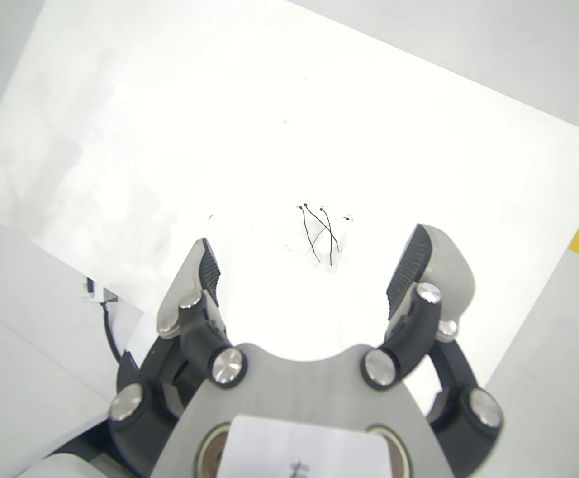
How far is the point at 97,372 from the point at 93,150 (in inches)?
56.44

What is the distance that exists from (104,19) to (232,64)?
0.883ft

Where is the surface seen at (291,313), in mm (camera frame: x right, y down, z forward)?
(-27, 154, 344)

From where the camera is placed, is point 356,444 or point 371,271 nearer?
point 356,444

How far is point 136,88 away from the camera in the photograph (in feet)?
1.201

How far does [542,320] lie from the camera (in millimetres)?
344

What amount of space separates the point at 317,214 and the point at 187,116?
290mm

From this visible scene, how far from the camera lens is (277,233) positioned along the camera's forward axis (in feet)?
1.131

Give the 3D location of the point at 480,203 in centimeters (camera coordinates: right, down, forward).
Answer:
(26.6, -3.1, 31.0)

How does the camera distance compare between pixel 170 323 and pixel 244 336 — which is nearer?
pixel 170 323

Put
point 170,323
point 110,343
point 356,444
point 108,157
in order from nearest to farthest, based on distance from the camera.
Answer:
1. point 356,444
2. point 170,323
3. point 108,157
4. point 110,343

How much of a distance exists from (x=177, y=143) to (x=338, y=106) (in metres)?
0.289

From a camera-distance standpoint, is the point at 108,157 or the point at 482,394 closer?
the point at 482,394

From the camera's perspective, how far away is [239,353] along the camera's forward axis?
58 millimetres

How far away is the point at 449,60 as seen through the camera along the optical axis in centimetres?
31.8

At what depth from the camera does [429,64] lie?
318 millimetres

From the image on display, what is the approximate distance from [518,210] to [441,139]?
15.5 cm

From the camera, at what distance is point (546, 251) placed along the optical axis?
0.986ft

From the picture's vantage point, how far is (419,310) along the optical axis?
0.072 m

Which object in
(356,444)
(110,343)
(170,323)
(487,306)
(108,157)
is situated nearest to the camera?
(356,444)

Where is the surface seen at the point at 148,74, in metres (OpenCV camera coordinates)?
(-0.285, -0.267, 0.364)

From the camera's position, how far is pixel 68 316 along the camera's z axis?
1.139 m

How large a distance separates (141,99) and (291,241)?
37.2cm
